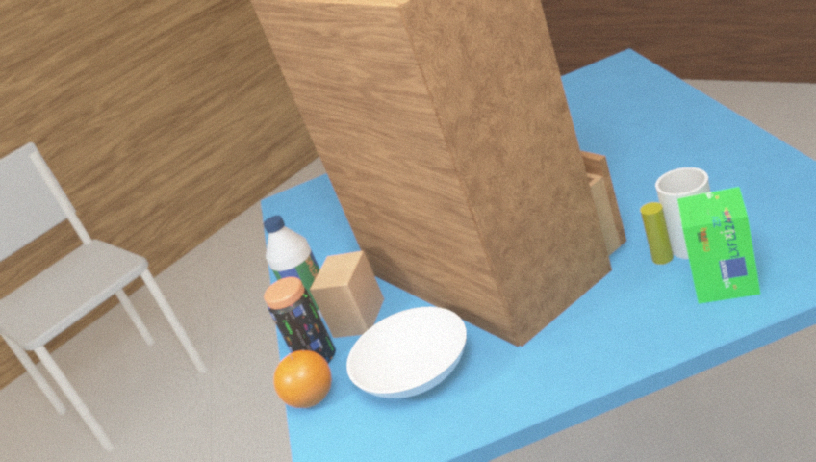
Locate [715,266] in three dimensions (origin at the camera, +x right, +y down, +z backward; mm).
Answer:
(376, 43, -1054)

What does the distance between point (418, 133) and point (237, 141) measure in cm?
289.5

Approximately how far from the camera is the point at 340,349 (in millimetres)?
1267

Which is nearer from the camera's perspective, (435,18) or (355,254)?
(435,18)

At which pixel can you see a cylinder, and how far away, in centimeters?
[656, 233], 115.4 centimeters

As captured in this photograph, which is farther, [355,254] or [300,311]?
[355,254]

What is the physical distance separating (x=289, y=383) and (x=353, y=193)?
0.993 ft

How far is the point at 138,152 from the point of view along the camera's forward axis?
349.5 cm

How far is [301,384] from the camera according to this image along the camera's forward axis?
1.136 meters

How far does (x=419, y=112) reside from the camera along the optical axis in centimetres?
99.3

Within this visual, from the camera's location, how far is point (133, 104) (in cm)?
345.0

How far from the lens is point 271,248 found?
4.274 feet

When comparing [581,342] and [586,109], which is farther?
[586,109]

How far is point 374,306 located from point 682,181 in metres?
0.479

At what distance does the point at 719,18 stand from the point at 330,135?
2490 mm

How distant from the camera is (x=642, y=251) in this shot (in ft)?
4.002

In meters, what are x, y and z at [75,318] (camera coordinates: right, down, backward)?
(-0.987, 0.259, -2.560)

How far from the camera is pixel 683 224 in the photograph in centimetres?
103.6

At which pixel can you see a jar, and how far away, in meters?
(298, 319), 1.193 meters
